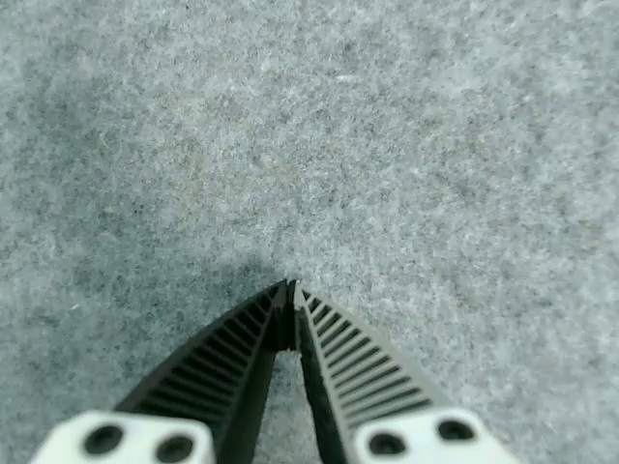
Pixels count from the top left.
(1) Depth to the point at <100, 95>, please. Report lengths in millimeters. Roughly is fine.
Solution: 154 mm
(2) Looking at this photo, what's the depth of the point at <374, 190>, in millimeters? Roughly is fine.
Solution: 136 mm
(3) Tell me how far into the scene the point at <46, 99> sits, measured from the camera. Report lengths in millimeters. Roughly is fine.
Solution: 157 mm
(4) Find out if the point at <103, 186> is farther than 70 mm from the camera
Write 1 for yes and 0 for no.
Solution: 1
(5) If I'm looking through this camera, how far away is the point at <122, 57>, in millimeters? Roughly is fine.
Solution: 154 mm
